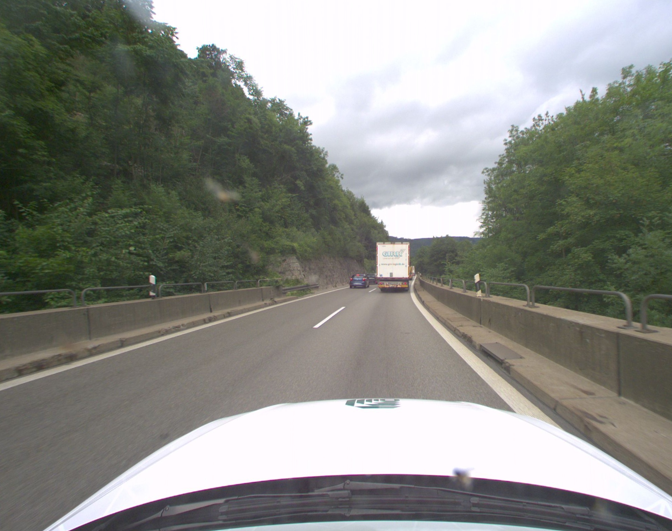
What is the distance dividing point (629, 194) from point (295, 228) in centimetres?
2589

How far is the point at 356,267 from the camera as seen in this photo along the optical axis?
53.6 metres

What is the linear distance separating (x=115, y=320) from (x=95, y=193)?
10.5 metres

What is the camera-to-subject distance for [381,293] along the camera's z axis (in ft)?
84.5

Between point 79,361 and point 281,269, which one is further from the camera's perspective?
point 281,269

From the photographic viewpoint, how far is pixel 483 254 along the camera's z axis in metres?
35.4

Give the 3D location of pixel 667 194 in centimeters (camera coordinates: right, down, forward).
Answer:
(1268, -268, 1148)

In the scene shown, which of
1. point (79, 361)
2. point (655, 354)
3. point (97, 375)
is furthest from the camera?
point (79, 361)

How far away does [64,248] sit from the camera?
38.9 feet

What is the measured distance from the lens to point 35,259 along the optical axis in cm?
1164

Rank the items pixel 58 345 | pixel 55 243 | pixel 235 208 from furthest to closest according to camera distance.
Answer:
1. pixel 235 208
2. pixel 55 243
3. pixel 58 345

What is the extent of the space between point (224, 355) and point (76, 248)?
8.77m

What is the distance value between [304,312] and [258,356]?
7.41 metres

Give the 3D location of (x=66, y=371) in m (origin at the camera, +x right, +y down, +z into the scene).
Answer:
(-4.37, 1.72, 5.84)

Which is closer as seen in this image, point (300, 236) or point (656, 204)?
point (656, 204)

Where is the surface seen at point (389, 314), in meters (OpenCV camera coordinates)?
(2.09, 1.86, 12.44)

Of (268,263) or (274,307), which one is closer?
(274,307)

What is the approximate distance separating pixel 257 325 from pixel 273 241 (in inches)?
717

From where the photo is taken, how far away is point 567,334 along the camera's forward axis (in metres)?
4.27

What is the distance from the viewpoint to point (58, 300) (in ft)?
40.3

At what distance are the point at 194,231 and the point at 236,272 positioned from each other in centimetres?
498

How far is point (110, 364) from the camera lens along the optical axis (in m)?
6.35

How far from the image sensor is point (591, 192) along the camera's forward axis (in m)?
12.8
